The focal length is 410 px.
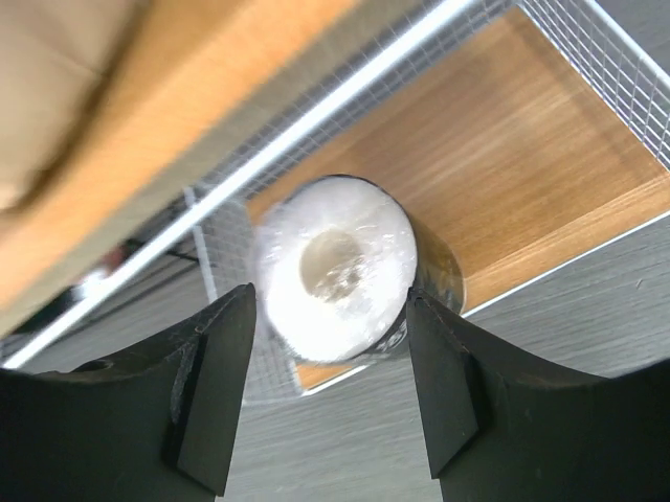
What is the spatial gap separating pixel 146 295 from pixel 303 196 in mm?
326

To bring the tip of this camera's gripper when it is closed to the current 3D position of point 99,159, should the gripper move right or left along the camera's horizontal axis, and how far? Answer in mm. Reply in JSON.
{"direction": "left", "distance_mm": 52}

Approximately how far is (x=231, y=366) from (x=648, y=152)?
10.79 inches

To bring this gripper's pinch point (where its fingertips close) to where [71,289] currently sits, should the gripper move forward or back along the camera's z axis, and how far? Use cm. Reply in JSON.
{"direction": "back", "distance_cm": 3.9}

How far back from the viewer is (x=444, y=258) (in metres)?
0.25

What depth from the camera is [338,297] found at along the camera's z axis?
0.691 feet

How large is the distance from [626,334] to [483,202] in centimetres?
12.0

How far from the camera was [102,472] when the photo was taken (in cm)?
5.9

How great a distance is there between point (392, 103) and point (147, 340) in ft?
1.02

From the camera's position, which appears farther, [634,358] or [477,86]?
[477,86]

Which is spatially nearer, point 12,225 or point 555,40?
point 12,225

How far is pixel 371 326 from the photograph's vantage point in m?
0.20

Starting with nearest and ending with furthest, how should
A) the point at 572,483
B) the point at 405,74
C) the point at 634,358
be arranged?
the point at 572,483 → the point at 634,358 → the point at 405,74

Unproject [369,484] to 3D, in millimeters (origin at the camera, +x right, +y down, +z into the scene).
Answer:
(24, 172, 299)

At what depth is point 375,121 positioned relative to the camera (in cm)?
35.6

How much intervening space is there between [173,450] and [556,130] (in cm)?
29.7

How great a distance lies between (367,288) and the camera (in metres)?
0.20

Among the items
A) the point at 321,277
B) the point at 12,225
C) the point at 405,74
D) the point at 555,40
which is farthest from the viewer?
the point at 405,74

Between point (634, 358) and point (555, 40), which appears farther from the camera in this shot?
point (555, 40)

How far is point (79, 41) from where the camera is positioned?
0.305 feet

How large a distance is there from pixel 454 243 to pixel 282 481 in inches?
9.34

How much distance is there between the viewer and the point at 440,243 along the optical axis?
0.936ft

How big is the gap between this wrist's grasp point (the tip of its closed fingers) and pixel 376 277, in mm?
57

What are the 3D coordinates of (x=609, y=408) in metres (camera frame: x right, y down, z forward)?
(0.030, 0.017, 0.045)

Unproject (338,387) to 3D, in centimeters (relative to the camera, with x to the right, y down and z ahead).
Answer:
(0.2, 11.0, 32.8)

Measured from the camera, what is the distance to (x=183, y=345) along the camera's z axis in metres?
0.09

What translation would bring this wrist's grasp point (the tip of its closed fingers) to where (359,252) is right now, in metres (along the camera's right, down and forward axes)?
(0.015, -0.017, 0.061)
